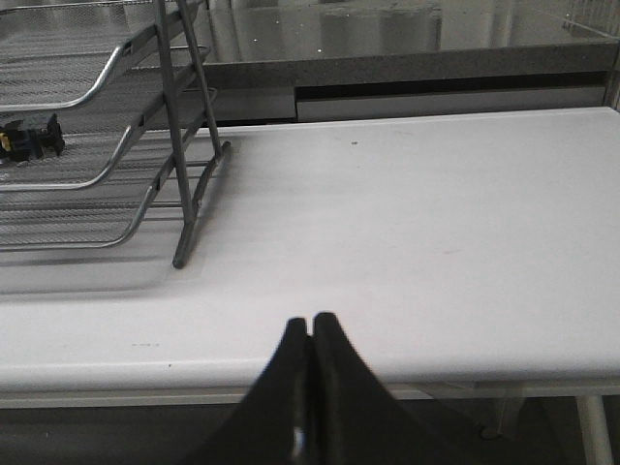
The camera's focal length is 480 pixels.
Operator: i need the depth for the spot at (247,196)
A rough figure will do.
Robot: I'd estimate 55cm.
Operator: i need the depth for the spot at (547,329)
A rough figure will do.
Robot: I'd estimate 35cm.
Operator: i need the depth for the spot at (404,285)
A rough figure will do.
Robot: I'd estimate 40cm.
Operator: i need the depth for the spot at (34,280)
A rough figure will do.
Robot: I'd estimate 44cm.
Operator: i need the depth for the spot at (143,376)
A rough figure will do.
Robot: I'd estimate 34cm.
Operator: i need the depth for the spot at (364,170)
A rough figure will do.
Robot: I'd estimate 58cm.
